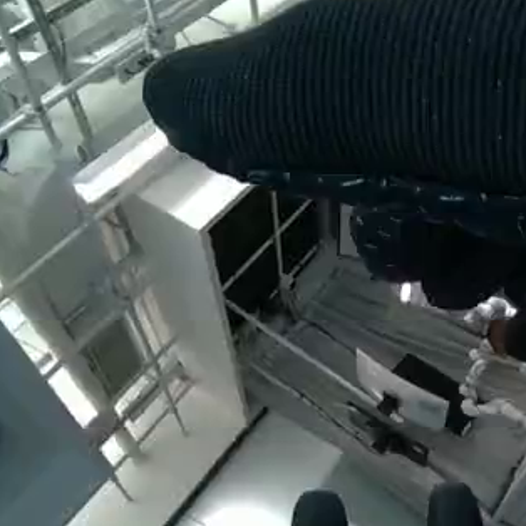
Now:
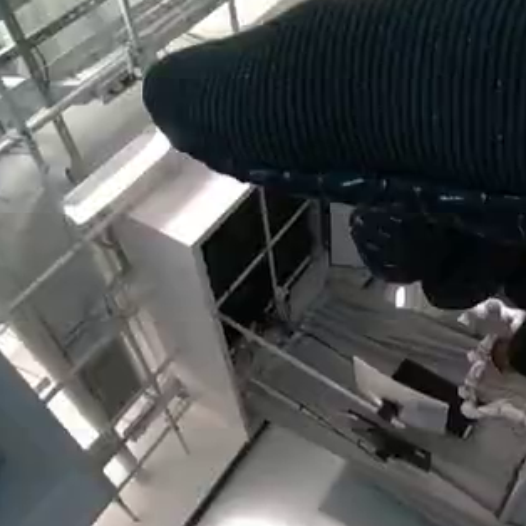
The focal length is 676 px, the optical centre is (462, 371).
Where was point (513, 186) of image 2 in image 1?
on the gripper
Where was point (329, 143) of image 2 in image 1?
on the gripper
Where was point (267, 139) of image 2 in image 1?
on the gripper
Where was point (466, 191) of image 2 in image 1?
on the gripper
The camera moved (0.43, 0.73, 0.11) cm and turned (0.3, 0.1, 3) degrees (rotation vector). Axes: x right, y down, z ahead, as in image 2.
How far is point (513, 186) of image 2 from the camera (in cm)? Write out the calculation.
Match in image 1: it moves with the camera, so can't triangulate
Depth: about 7.1 cm
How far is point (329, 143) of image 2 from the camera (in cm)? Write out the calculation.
Match in image 1: it moves with the camera, so can't triangulate
Depth: about 7.5 cm
